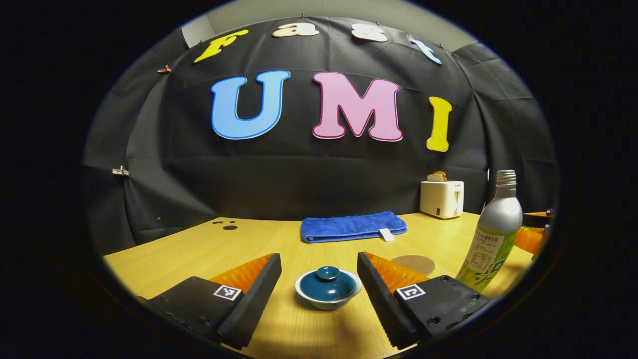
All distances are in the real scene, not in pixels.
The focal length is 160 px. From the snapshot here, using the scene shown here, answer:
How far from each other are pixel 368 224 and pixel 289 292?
371 millimetres

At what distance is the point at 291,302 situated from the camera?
165mm

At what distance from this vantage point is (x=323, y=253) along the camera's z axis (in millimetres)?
348

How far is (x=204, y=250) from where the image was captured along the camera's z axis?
29.4 centimetres

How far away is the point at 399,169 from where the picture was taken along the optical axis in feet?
2.056

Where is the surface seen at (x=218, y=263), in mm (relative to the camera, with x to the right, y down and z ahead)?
(-212, 195, 247)

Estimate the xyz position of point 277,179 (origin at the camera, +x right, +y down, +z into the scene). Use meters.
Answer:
(-0.154, -0.014, 0.592)

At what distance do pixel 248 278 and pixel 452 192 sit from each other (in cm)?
69.2

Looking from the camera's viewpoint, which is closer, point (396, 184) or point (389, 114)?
point (389, 114)

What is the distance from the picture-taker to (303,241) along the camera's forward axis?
43.2cm

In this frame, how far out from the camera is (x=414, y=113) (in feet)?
1.818

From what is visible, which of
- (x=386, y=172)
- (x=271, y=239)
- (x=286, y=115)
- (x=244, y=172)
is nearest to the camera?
(x=271, y=239)

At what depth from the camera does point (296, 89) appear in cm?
50.0

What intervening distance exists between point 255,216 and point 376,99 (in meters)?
0.743

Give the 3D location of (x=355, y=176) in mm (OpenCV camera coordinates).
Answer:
(147, -26, 618)

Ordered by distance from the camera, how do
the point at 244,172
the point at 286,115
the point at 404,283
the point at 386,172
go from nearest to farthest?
the point at 404,283 < the point at 286,115 < the point at 244,172 < the point at 386,172

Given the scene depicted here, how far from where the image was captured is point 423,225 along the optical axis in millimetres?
481

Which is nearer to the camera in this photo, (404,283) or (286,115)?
(404,283)

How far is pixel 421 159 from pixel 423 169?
0.196 ft

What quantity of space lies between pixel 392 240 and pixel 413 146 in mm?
474

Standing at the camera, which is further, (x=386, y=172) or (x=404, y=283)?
(x=386, y=172)

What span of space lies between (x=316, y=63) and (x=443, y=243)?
32.72 inches

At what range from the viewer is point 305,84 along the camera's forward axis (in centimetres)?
49.8
